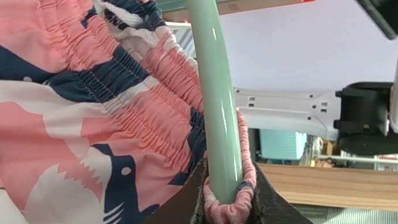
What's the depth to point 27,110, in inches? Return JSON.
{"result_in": 7.3}
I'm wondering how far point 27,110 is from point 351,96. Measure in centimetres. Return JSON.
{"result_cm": 44.7}
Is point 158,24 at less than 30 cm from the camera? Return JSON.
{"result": true}
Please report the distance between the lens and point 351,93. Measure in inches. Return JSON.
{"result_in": 20.4}
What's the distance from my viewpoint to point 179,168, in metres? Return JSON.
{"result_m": 0.178}
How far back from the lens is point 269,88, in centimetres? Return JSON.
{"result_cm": 94.9}
